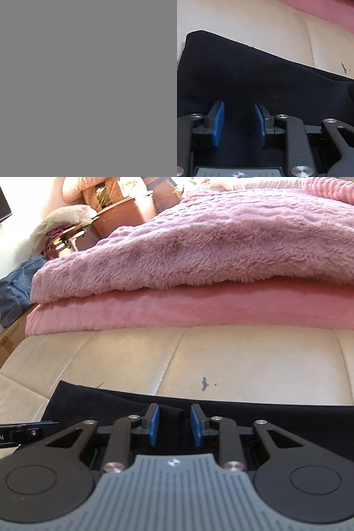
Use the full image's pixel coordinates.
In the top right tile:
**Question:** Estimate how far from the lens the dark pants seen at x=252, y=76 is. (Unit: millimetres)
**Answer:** About 183 millimetres

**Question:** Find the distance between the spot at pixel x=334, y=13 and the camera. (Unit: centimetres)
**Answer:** About 35.0 centimetres

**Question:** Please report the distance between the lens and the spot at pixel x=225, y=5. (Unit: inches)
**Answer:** About 9.5 inches

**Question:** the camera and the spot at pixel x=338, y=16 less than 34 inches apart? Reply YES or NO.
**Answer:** YES

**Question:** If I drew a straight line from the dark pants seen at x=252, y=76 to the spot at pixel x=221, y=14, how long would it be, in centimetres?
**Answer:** About 9.6 centimetres

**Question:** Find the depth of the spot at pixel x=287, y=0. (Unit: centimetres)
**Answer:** About 30.9 centimetres

